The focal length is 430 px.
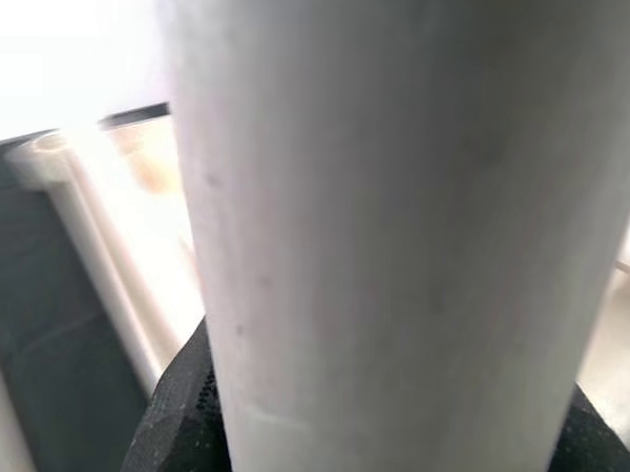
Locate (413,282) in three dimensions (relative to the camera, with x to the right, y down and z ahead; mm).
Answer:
(15, 7, 65)

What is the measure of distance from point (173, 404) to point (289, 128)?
49 mm

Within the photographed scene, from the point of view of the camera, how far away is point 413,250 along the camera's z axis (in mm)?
64

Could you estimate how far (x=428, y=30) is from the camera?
5.8 cm

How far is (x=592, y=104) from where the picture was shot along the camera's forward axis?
2.44 inches

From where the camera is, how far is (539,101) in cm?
5.9

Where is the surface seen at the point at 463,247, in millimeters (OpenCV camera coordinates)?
(23, 2, 65)

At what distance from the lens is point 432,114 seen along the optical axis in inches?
2.39

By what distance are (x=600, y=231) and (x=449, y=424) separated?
0.128ft

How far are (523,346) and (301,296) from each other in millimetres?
37

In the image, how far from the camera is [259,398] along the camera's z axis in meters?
0.07

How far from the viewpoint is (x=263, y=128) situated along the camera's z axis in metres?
0.06

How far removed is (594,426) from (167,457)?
68 millimetres

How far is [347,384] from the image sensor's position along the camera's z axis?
0.224ft

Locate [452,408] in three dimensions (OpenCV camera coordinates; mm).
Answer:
(22, 28, 69)

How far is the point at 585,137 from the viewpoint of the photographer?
0.06m

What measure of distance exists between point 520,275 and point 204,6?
2.53 inches

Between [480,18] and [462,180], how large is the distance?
0.074ft
